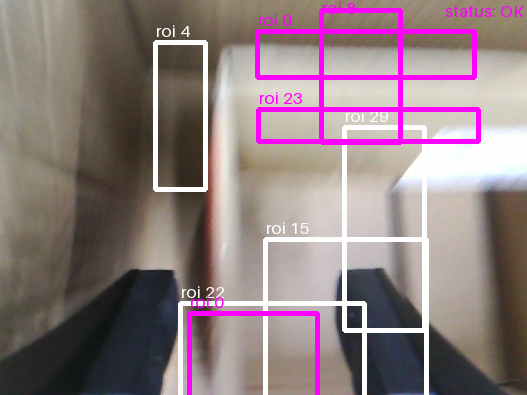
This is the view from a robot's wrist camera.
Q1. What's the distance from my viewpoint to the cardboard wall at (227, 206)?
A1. 154 mm

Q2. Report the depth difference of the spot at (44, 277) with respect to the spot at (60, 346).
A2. 87 mm

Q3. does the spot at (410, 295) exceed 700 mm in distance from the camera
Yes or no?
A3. no

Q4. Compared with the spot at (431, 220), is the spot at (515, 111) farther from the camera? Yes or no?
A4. no

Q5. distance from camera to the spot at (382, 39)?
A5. 255 mm

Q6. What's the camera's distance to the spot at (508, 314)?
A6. 286 mm

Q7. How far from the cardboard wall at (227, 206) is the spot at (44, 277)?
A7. 77 mm

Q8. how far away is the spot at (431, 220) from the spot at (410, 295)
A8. 57 mm

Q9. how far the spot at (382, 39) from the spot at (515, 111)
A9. 88 mm

